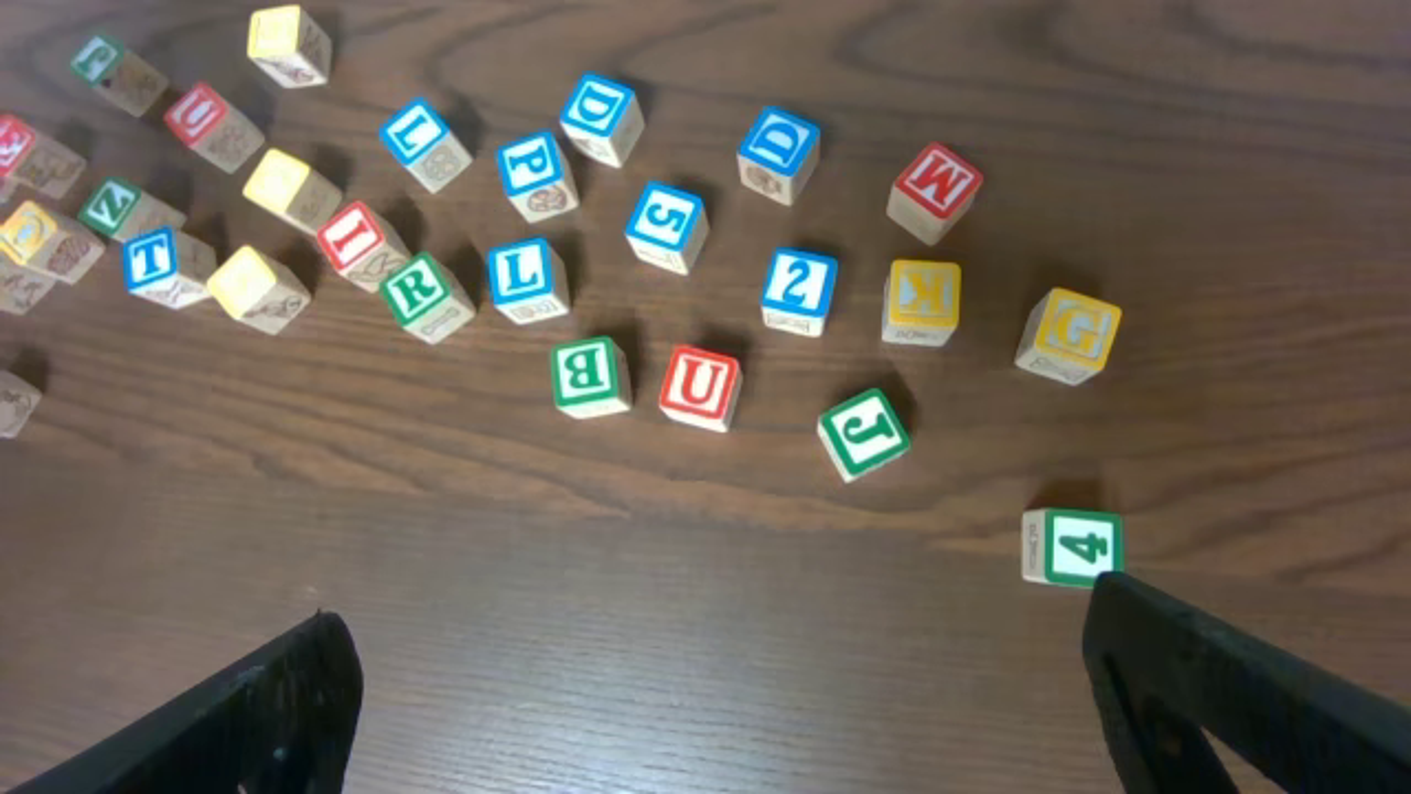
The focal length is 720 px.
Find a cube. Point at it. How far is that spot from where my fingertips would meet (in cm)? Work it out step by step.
Where the fingertips would meet: pixel (697, 656), depth ≈ 9.5 cm
Cube: pixel (1070, 329), depth ≈ 30.8 cm
Forward = object depth − fingertip depth = 30.8 − 9.5 = 21.3 cm
Right of the fingertips ≈ 16.1 cm
Down from the fingertips ≈ -6.2 cm
Total distance = √(forward² + right² + down²) = √(21.3² + 16.1² + (-6.2)²) = 27.4 cm
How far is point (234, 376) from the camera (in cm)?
39.1
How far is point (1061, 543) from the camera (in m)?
0.290
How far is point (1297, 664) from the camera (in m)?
0.068
